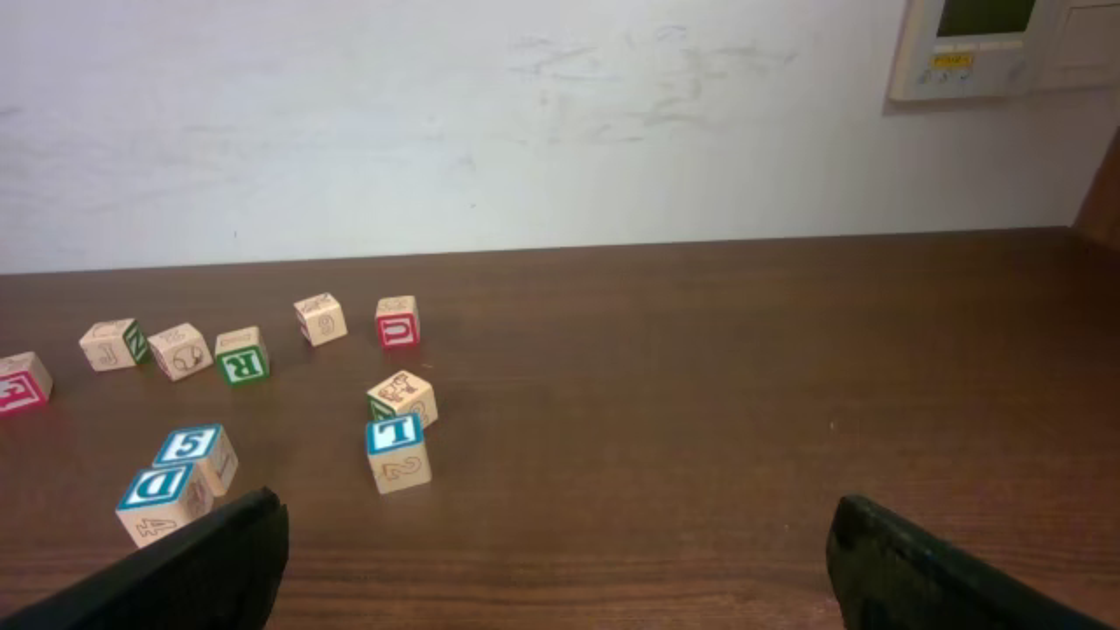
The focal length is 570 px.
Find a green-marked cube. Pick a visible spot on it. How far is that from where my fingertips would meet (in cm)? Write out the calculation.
Where the fingertips would meet: pixel (553, 521), depth ≈ 9.5 cm
Green-marked cube: pixel (238, 347), depth ≈ 41.9 cm
Forward = object depth - fingertip depth = 41.9 - 9.5 = 32.4 cm
Right of the fingertips ≈ -23.4 cm
Down from the fingertips ≈ -0.9 cm
Total distance = √(forward² + right² + down²) = √(32.4² + (-23.4)² + (-0.9)²) = 40.0 cm
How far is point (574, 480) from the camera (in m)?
0.331
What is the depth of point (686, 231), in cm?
63.1
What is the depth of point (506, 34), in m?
0.527
